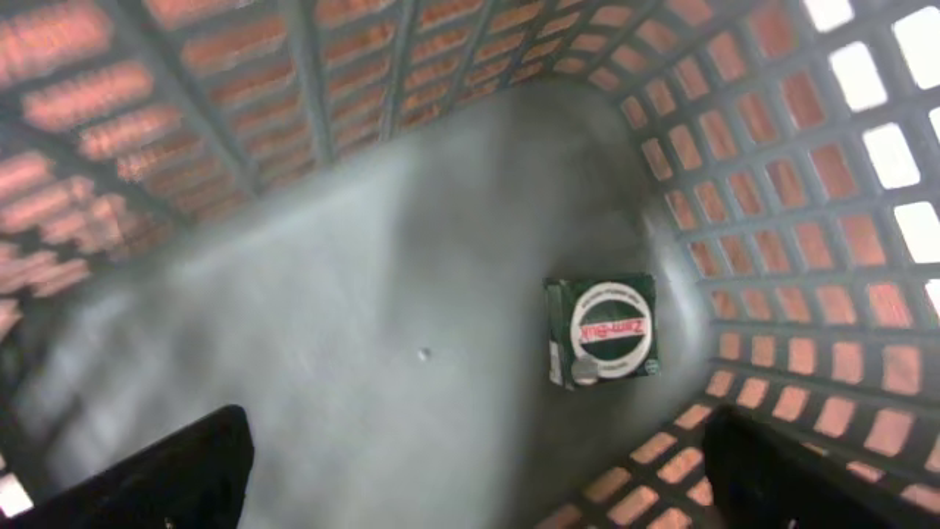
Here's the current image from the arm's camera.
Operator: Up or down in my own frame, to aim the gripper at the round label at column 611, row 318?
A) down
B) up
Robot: A) down
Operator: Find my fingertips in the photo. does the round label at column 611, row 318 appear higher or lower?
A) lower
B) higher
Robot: B) higher
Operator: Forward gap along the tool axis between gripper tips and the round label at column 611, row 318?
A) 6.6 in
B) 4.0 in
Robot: A) 6.6 in
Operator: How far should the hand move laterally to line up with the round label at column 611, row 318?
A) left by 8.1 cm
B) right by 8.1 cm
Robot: B) right by 8.1 cm
